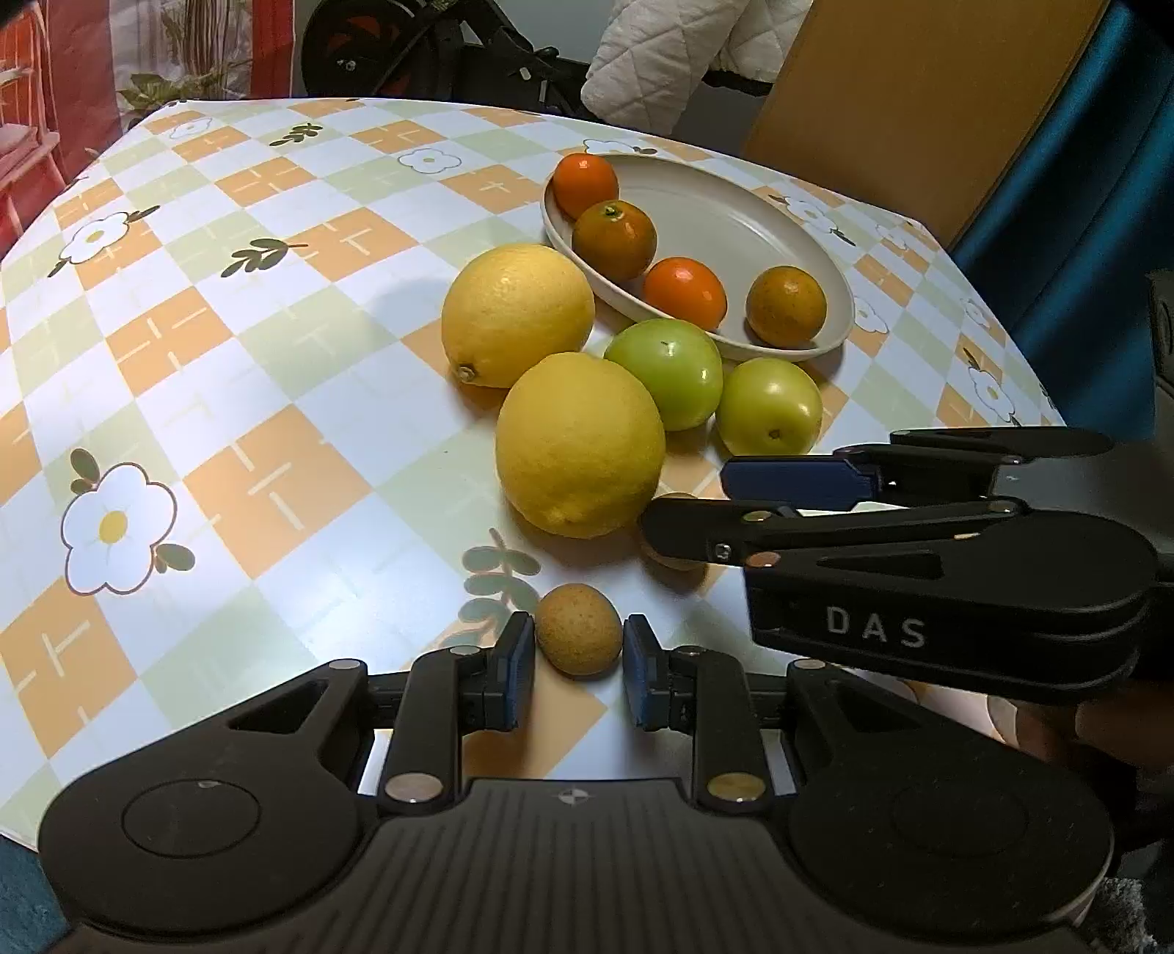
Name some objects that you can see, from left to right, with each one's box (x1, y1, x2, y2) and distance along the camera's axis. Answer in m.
- yellow lemon: [441, 244, 594, 388]; 0.185 m
- yellow lemon: [495, 353, 666, 539]; 0.156 m
- white plate: [542, 154, 854, 361]; 0.335 m
- green round fruit: [605, 318, 723, 432]; 0.202 m
- green round fruit: [716, 357, 823, 456]; 0.204 m

